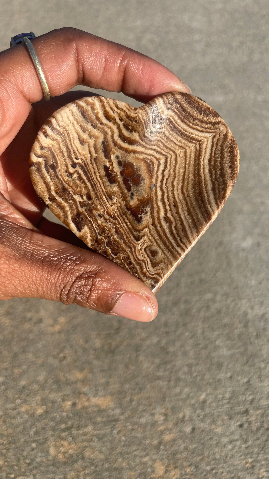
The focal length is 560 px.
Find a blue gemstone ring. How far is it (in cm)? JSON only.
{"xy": [33, 57], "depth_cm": 19.6}
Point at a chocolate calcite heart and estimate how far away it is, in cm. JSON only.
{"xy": [136, 177], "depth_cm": 19.1}
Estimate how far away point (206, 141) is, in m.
0.192
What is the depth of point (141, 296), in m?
0.177
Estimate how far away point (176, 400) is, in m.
0.217
